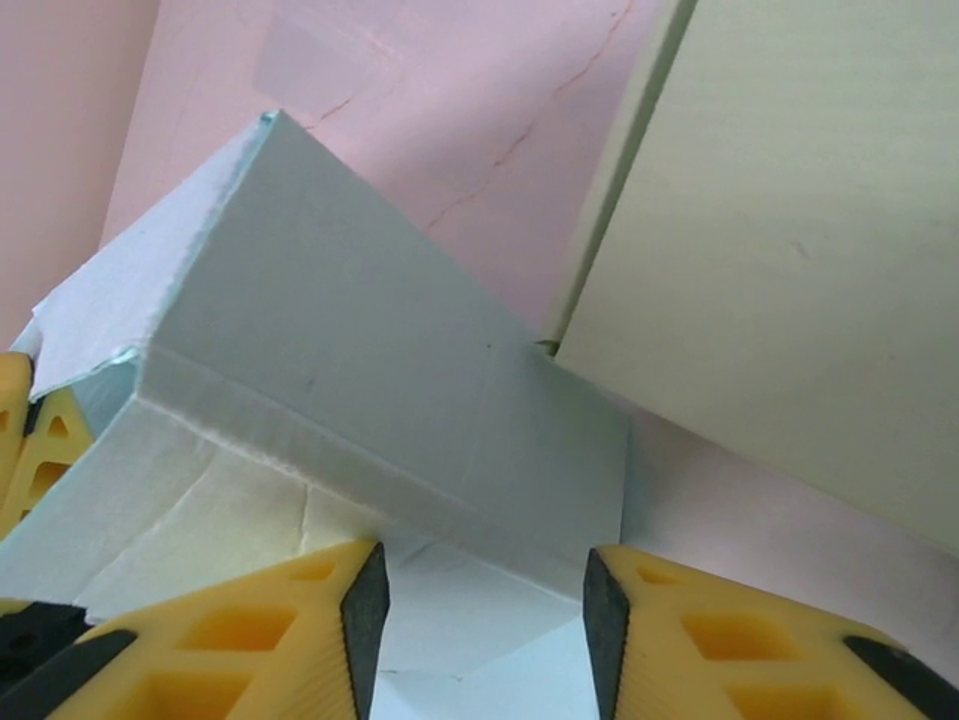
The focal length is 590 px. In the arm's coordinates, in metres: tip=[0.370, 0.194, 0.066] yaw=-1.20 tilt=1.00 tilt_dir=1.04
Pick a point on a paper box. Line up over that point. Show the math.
Paper box: pixel (318, 383)
Spot straight below the gripper: (514, 568)
Error right in the picture ≈ -0.003 m
Error up in the picture ≈ 0.026 m
Picture right, in the arm's axes = (cos(yaw), sin(yaw)) = (cos(-1.20), sin(-1.20)) = (0.362, -0.932)
Picture up, in the arm's axes = (-sin(yaw), cos(yaw)) = (0.932, 0.362)
Move = error right · picture right + error up · picture up = -0.003 · (0.362, -0.932) + 0.026 · (0.932, 0.362) = (0.023, 0.012) m
Goal = tip + move = (0.370, 0.194) + (0.023, 0.012) = (0.393, 0.206) m
Distance to move = √(0.023² + 0.012²) = 0.026 m
Lined up to begin with (within 0.02 m)? 0.026 ≥ 0.02, so no
